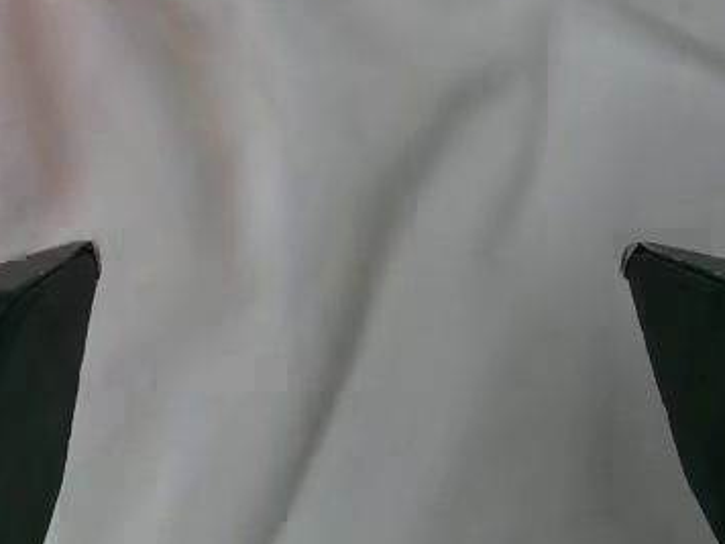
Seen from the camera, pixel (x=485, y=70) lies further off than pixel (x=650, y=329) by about 0.074 m.
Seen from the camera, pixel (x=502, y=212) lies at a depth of 0.165 m.
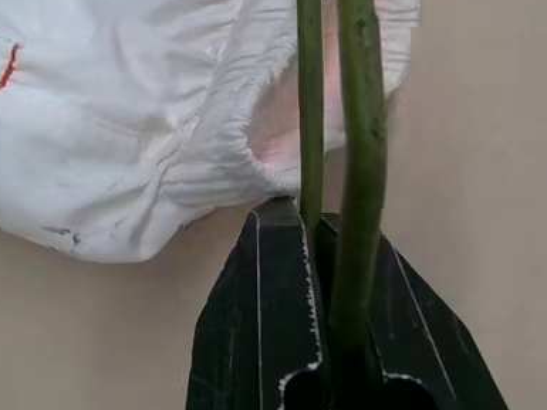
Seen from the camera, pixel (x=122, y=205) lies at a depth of 0.111 m.
